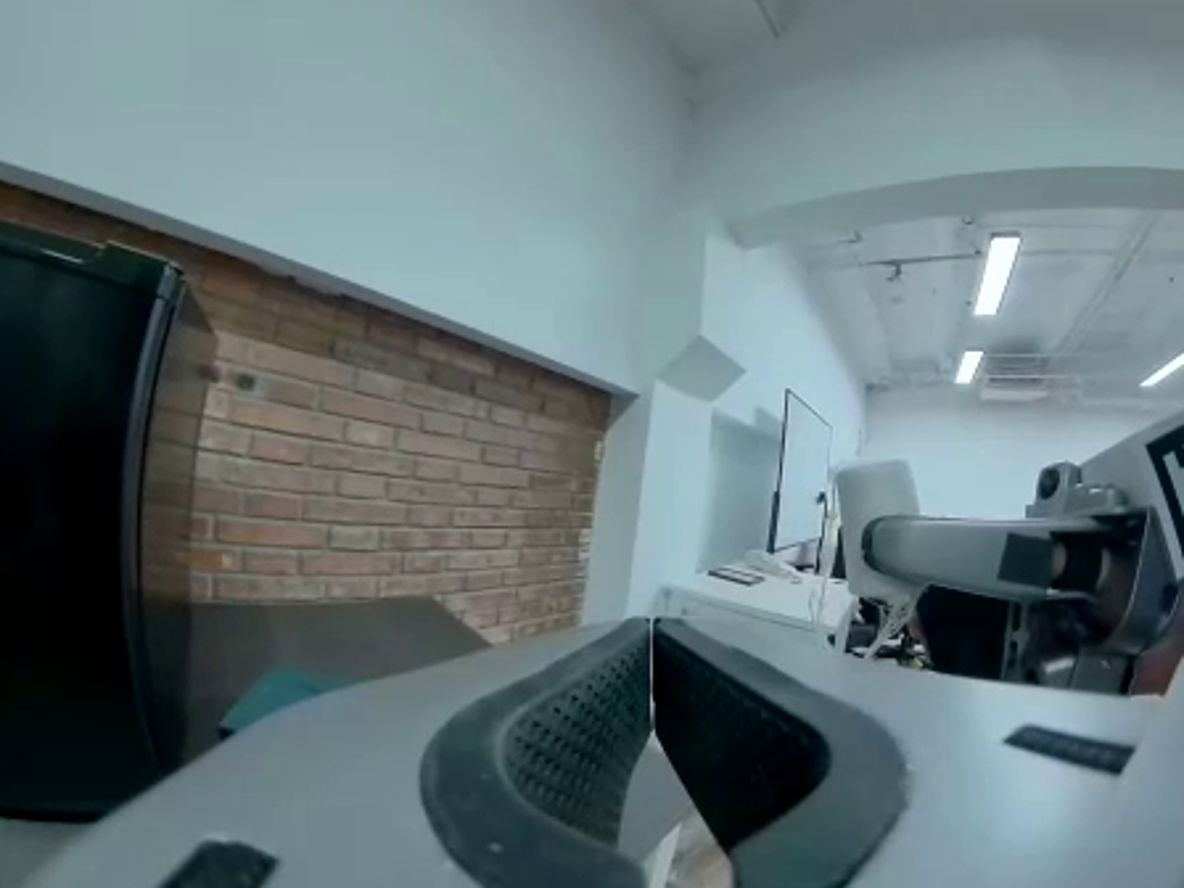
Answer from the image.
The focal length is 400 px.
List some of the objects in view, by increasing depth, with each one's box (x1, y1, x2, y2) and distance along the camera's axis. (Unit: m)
white desk: [655, 574, 854, 640], 1.291 m
ceiling light: [973, 233, 1020, 317], 2.044 m
whiteboard: [769, 391, 832, 552], 2.434 m

